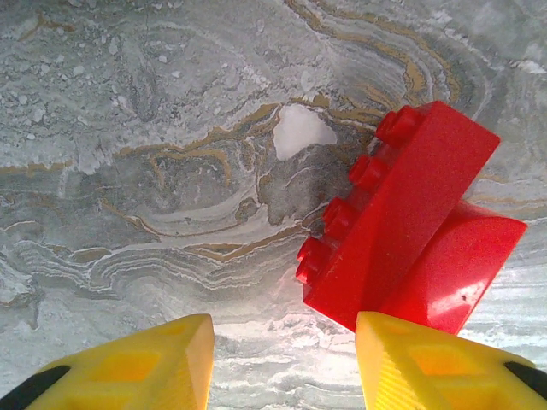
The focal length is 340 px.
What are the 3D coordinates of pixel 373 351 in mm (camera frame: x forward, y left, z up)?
(76, -22, -33)

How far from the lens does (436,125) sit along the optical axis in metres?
0.086

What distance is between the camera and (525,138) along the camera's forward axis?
11.1 cm

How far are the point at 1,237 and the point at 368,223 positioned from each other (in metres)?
0.142

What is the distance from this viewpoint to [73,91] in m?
0.121

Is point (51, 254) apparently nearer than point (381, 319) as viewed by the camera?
No

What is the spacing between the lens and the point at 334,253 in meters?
0.096

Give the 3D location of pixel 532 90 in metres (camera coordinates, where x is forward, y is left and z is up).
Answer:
(0.108, -0.083, 0.038)

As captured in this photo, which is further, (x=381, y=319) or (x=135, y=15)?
(x=135, y=15)

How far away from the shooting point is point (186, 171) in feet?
0.401

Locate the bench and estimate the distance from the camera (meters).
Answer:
[171, 171], 0.123 meters

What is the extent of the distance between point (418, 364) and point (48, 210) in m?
0.136

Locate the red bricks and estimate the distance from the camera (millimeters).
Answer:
(402, 222), 91 millimeters

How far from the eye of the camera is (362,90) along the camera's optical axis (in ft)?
0.369

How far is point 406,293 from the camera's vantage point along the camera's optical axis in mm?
96

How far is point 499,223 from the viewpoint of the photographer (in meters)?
0.090

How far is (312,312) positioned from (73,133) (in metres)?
0.112

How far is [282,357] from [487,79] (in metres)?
0.124

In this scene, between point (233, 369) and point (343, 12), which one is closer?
point (343, 12)
